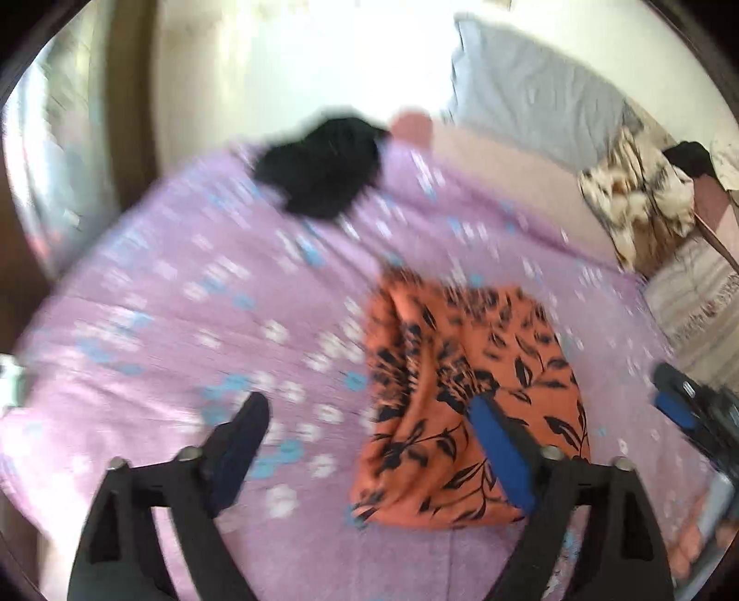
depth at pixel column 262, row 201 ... 48 centimeters.
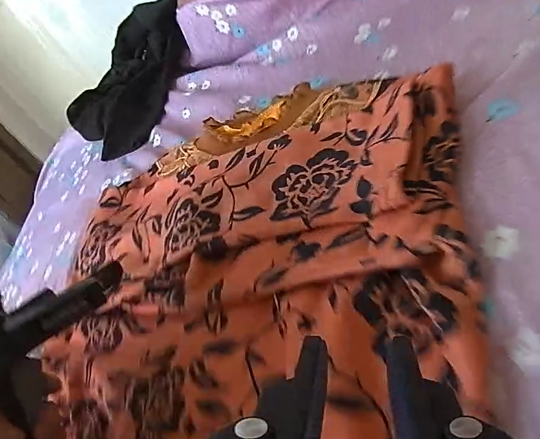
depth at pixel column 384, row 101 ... 33 centimeters.
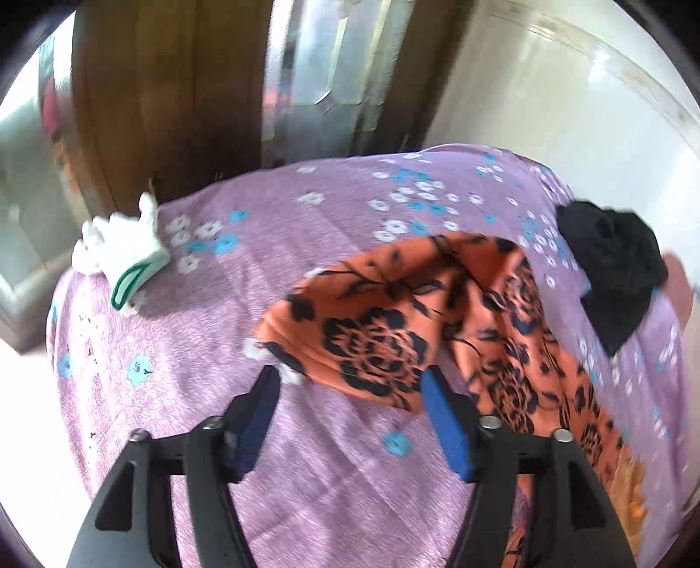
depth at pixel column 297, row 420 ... 14 centimeters.
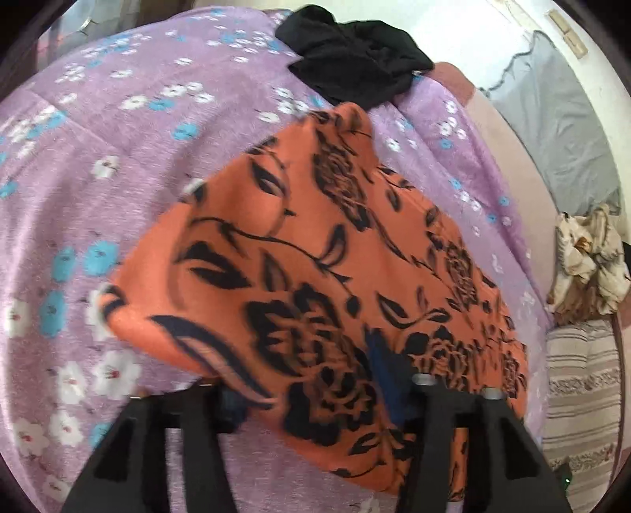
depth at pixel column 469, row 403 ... 6 centimeters.
